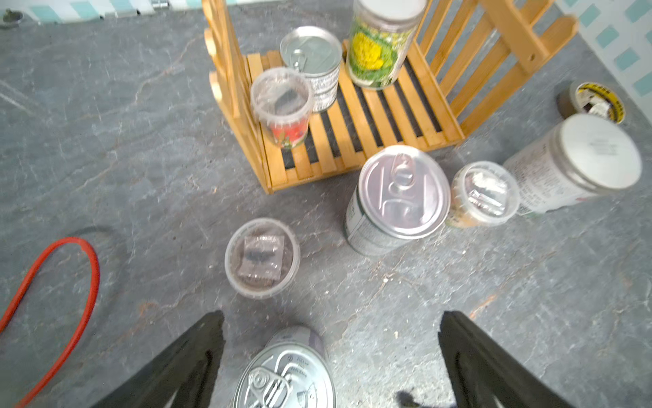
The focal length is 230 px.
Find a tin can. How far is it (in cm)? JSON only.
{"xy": [399, 204], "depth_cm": 18.2}
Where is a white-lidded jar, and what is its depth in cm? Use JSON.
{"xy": [582, 163], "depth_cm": 22.9}
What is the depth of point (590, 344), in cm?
26.6
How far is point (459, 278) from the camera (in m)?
0.281
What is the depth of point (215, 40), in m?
0.158
